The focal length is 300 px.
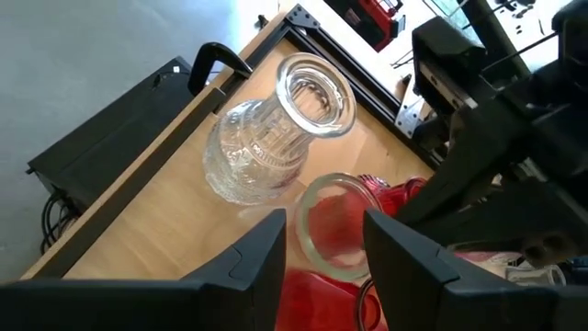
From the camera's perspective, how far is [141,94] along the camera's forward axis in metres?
0.730

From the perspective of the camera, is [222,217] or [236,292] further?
[222,217]

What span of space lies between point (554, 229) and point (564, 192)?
1.5 cm

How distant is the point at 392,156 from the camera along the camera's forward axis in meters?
0.604

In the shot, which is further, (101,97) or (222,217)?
(101,97)

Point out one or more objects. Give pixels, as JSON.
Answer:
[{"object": "clear cut-glass vase", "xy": [266, 138]}]

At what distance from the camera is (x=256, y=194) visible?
20.9 cm

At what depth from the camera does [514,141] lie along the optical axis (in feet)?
0.417

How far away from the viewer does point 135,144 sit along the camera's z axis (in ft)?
2.248

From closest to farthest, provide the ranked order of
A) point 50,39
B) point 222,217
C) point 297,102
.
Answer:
point 297,102 → point 222,217 → point 50,39

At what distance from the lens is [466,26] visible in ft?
2.659

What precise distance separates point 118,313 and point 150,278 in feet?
0.639

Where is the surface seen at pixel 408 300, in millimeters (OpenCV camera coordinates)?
(27, 32, 72)

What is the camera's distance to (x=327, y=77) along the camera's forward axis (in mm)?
163

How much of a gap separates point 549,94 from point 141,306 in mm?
160

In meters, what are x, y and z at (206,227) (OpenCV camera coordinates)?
(-0.071, 0.046, 0.234)

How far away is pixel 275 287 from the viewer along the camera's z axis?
0.263ft
